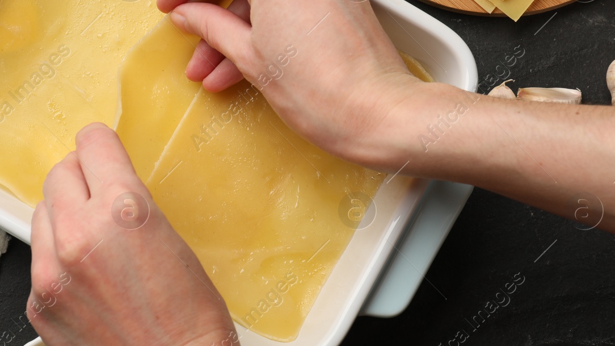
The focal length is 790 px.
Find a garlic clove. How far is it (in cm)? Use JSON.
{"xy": [550, 94], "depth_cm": 47.8}
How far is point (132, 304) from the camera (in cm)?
33.3
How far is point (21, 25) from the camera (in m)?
0.403
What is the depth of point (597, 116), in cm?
33.8
